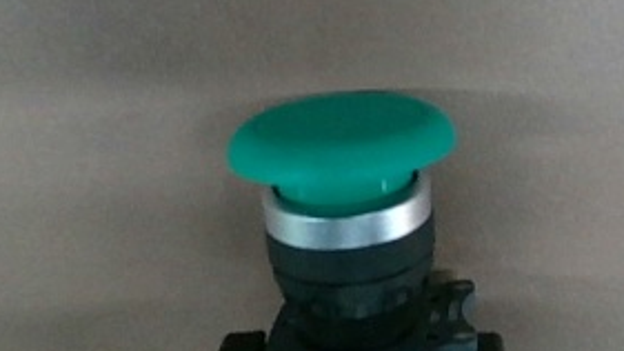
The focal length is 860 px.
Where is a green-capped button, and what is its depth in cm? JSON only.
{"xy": [336, 152], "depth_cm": 13.9}
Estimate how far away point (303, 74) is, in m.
0.158
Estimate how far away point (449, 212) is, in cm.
16.2
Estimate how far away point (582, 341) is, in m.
0.166
